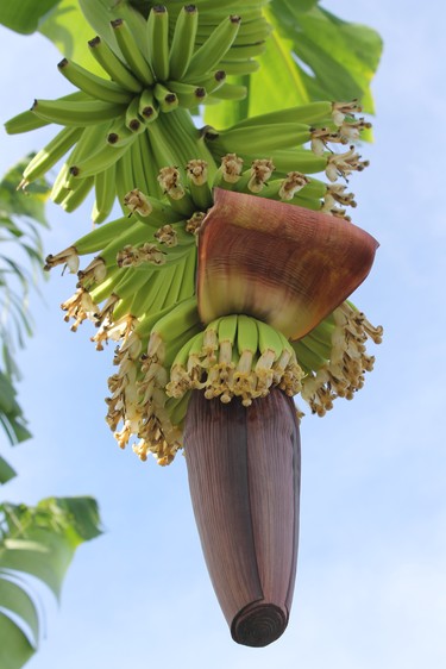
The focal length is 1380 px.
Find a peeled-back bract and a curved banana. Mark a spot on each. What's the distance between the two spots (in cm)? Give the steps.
Peeled-back bract: at (278, 262), depth ≈ 131.7 cm
Curved banana: at (76, 111), depth ≈ 146.8 cm
Gap across the image ≈ 26.9 cm
Depth gap = 146.8 − 131.7 = 15.1 cm
Distance = √(gap across the image² + depth gap²) = √(26.9² + 15.1²) = 30.8 cm
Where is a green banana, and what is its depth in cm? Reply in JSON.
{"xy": [258, 138], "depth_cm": 146.5}
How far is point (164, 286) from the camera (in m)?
1.517
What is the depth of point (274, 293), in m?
1.342
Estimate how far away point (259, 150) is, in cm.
146.6
